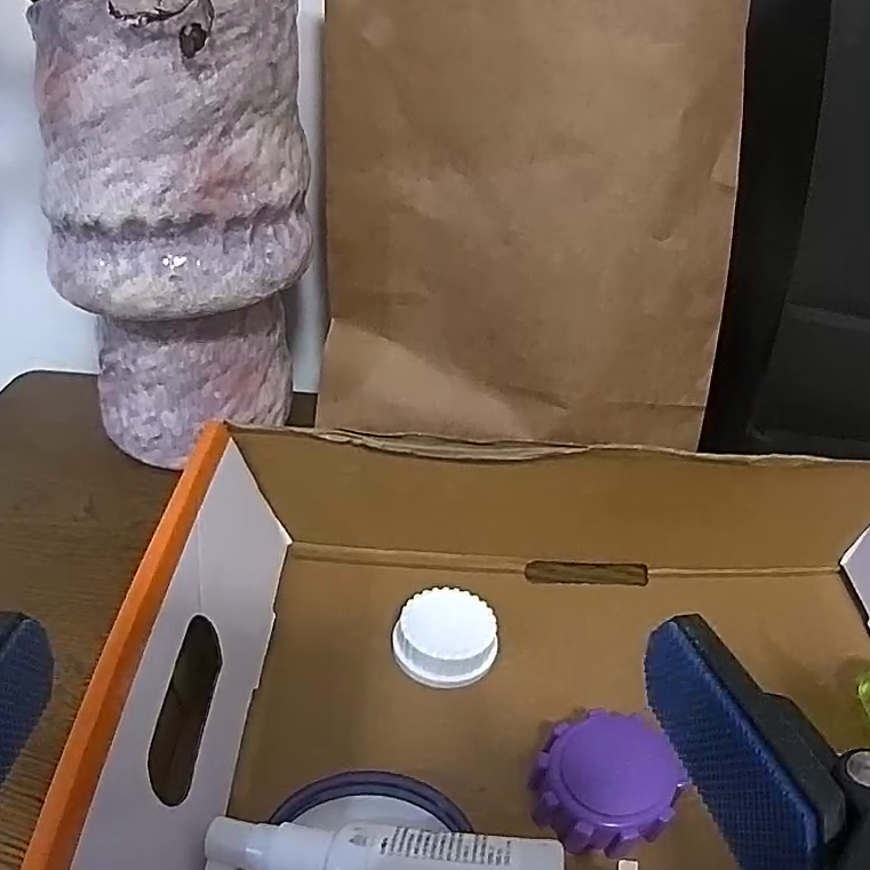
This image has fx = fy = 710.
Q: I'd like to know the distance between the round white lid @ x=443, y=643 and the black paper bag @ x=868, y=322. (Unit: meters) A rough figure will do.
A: Just about 0.24 meters.
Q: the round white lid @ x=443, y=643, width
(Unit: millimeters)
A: It measures about 39 millimeters.
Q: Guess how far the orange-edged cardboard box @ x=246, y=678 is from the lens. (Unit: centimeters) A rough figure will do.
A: It's about 24 centimeters away.
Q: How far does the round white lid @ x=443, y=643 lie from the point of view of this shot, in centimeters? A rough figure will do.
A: The round white lid @ x=443, y=643 sits about 25 centimeters away.
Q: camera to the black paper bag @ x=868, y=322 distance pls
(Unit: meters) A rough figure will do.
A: Close to 0.25 meters.
